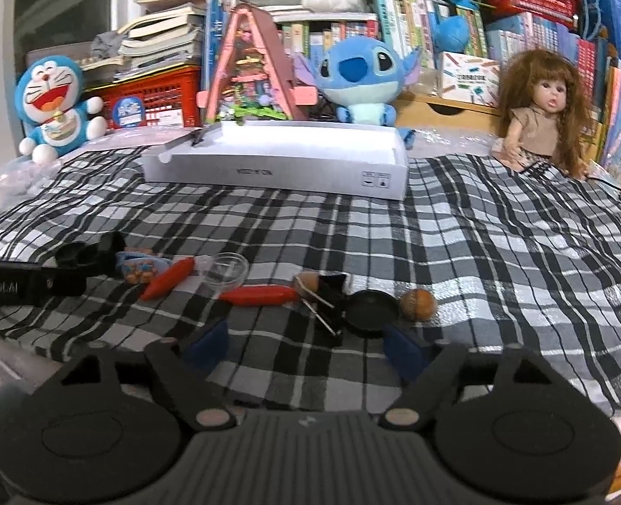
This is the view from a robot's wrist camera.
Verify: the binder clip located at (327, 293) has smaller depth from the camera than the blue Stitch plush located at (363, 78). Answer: yes
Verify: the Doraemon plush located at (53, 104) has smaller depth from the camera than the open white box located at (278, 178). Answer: no
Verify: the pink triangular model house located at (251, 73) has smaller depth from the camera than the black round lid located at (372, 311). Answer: no
